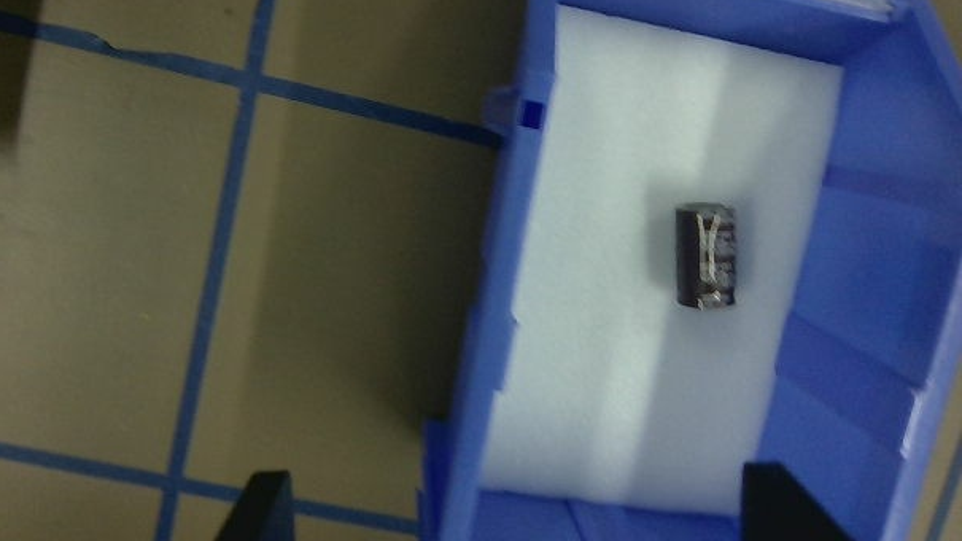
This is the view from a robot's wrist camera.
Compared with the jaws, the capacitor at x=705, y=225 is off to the right.
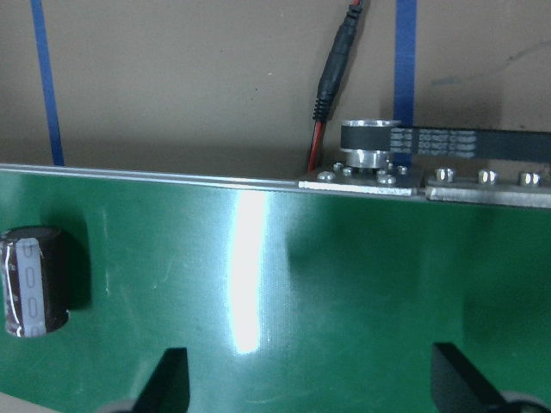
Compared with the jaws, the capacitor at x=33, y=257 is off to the left.
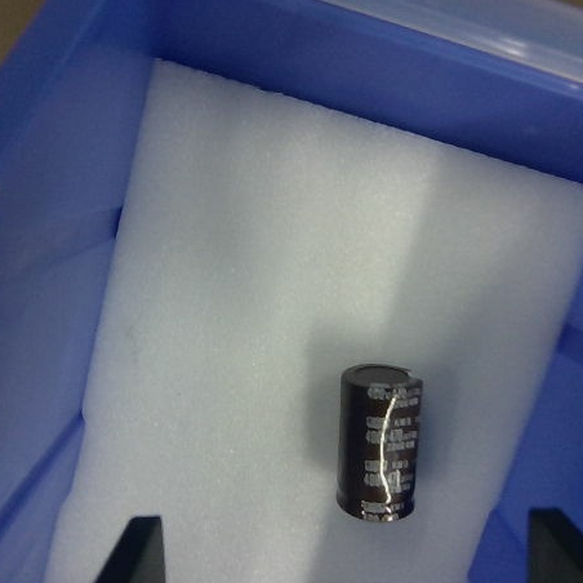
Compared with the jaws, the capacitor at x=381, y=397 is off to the right.
